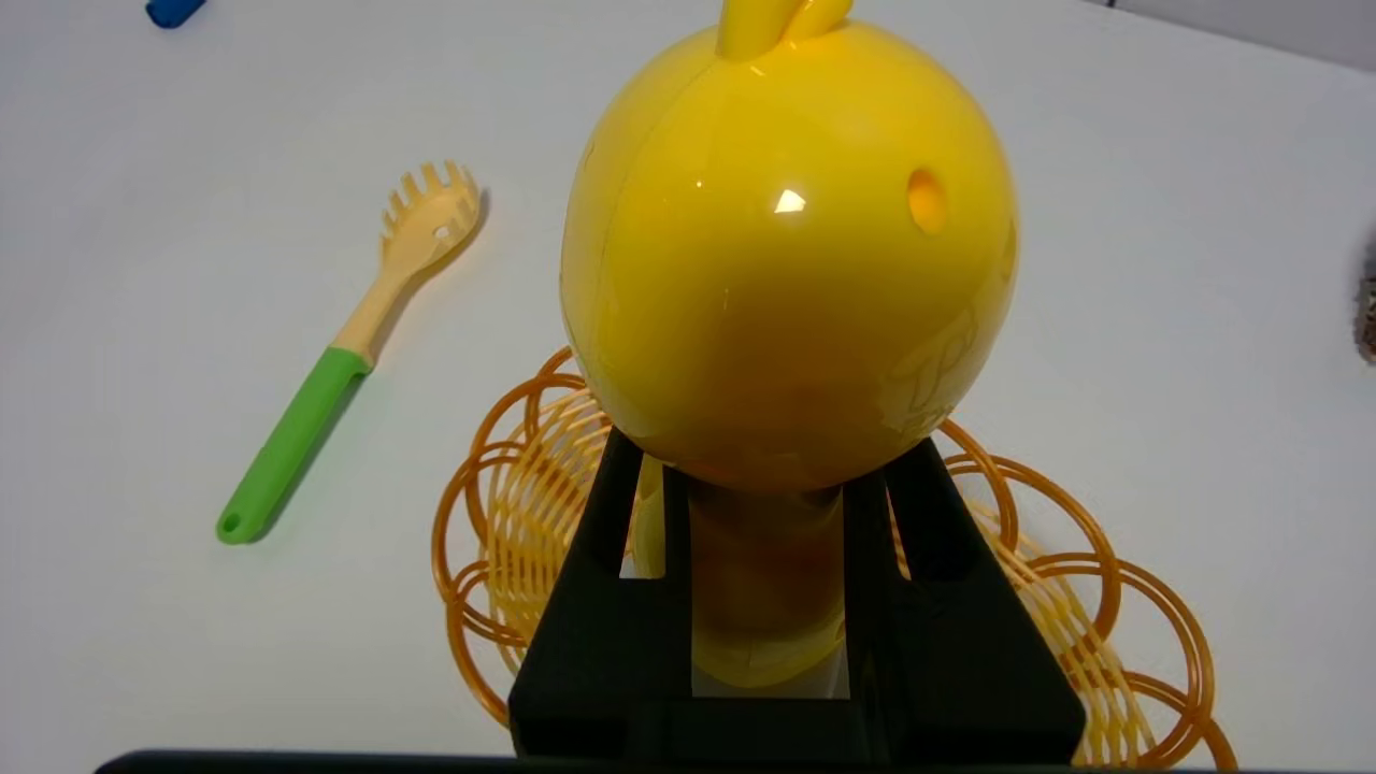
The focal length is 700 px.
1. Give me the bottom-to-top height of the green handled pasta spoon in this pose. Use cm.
The green handled pasta spoon rises 1.5 centimeters from the work surface.
